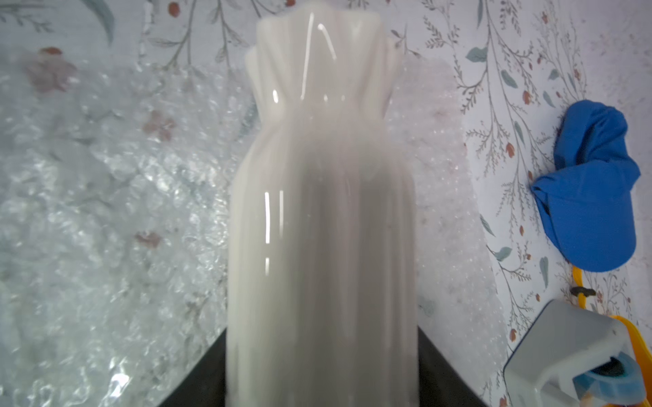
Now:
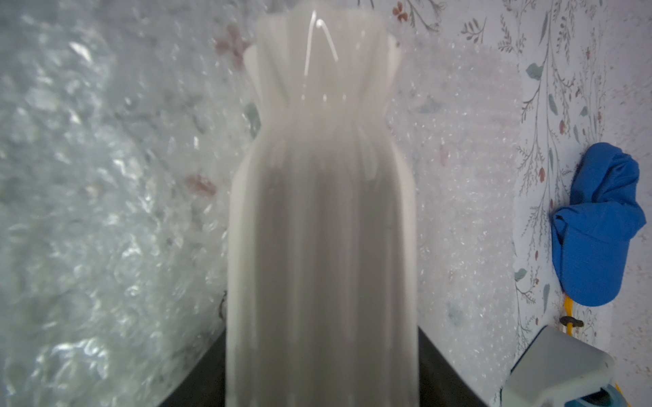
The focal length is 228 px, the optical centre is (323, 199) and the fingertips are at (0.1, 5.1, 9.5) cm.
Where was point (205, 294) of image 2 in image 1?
[165, 319]
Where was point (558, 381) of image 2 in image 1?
[563, 356]
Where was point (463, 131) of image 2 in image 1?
[395, 133]
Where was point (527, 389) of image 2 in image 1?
[529, 368]
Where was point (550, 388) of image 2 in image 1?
[554, 364]
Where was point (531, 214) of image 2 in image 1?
[505, 191]
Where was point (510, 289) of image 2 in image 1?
[487, 270]
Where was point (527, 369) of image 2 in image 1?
[531, 348]
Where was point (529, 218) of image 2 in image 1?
[502, 196]
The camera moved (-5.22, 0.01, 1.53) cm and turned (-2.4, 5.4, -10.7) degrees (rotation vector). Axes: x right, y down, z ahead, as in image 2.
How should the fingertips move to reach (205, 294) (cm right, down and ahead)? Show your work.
Match in image 1: (165, 319)
Lens distortion: small
With the camera's turn undone = (165, 319) rotated by (2.4, -5.4, 10.7) degrees = (114, 281)
Parallax in x = 114 - 205 = -91 px
Pixels from centre = 114 - 323 = -209 px
Depth = (focal length * move right - pixels from centre * move ahead) / parallax = (228 * (-5.22) - (-209) * 1.53) / (-91) = (-1190.16 - (-319.77)) / (-91) = -870.39 / (-91) = 9.6 cm
Right of the camera ~ -4.9 cm
Down from the camera ~ 3.7 cm
From the fingertips = (right, down, depth) - fingertips = (-4.9, 3.7, 9.6) - (0.1, 5.1, 9.5) = (-5.0, -1.4, 0.1) cm
Between the fingers? no
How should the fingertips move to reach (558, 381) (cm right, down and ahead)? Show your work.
Match in image 1: (563, 356)
Lens distortion: small
With the camera's turn undone = (563, 356) rotated by (2.4, -5.4, 10.7) degrees = (488, 366)
Parallax in x = 488 - 558 = -70 px
Pixels from centre = 488 - 323 = 165 px
Depth = (focal length * move right - pixels from centre * move ahead) / parallax = (228 * (-5.22) - 165 * 1.53) / (-70) = (-1190.16 - 252.45) / (-70) = -1442.61 / (-70) = 20.6 cm
Right of the camera ~ 21.3 cm
Down from the camera ~ 15.4 cm
From the fingertips = (right, down, depth) - fingertips = (21.3, 15.4, 20.6) - (0.1, 5.1, 9.5) = (21.2, 10.3, 11.1) cm
Between the fingers? no
